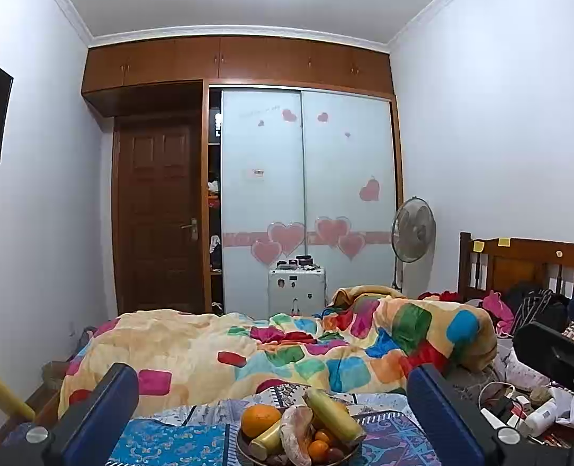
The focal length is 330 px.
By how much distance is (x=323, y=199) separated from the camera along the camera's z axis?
2.452m

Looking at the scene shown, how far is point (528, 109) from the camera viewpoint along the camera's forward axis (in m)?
1.204

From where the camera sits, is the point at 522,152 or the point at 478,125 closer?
the point at 522,152

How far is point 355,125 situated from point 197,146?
1407 mm

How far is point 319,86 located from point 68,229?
2.195 metres

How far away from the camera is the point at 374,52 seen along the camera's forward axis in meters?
2.535

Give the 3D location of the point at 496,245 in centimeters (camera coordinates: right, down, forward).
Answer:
(112.9, 3.3, 149.0)

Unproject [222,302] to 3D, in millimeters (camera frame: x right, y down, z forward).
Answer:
(-482, 511, 2350)

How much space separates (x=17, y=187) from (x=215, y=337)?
4.563 feet

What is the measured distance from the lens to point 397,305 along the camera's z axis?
3.323ft

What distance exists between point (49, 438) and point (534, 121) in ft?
5.925

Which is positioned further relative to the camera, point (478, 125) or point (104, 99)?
point (104, 99)

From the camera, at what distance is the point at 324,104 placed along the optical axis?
2463mm

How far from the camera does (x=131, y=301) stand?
8.927 feet

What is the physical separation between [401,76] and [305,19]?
90.7 cm

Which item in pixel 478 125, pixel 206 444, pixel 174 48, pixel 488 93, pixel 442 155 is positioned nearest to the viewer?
pixel 206 444

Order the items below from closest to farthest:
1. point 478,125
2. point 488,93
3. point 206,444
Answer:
1. point 206,444
2. point 488,93
3. point 478,125

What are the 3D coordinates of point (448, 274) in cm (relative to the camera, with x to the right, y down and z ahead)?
(107.3, 25.0, 195.6)

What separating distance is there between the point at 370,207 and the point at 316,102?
93.6 centimetres

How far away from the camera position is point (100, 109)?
2.448 meters

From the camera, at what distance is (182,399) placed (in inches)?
26.07

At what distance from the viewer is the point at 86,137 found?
2.282 meters

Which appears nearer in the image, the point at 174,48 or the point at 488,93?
the point at 488,93
